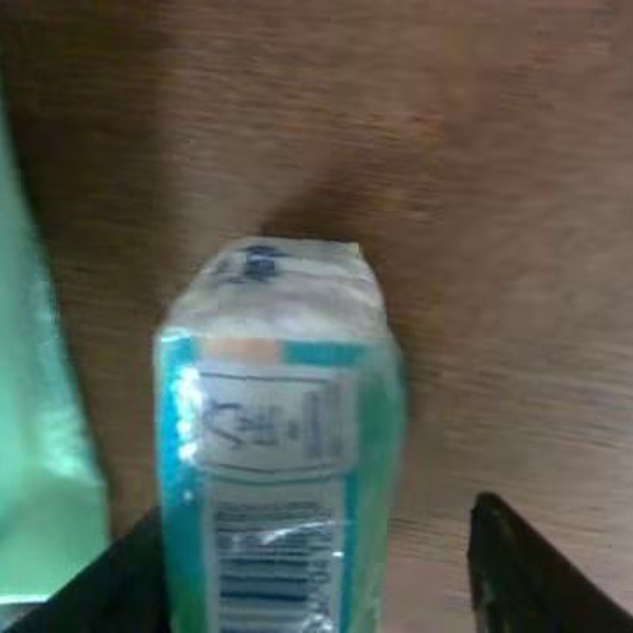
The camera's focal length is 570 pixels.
Seen from the hand camera, aiming at the small teal-and-white packet calls for a shift up.
